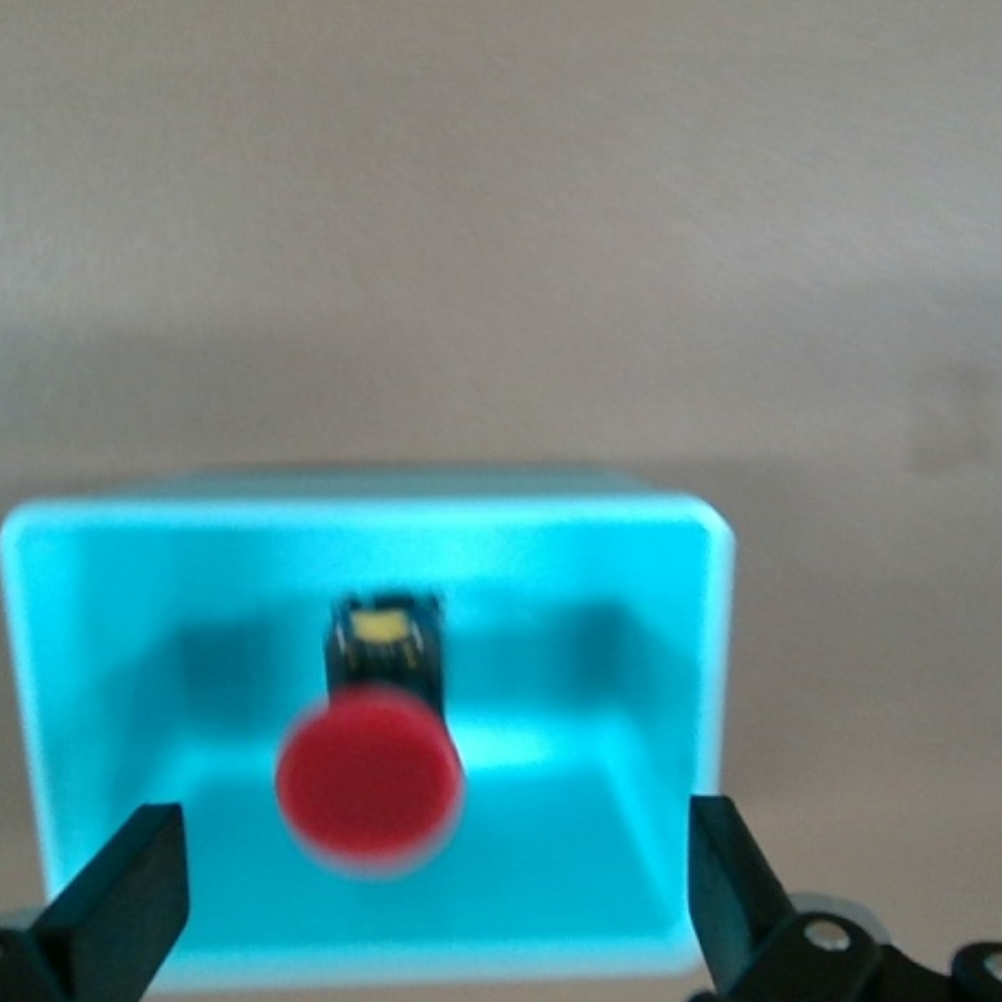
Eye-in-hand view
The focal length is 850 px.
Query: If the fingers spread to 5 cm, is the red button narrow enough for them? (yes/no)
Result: Yes
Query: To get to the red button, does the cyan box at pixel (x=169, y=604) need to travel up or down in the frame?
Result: Down
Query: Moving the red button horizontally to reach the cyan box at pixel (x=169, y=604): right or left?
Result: Left
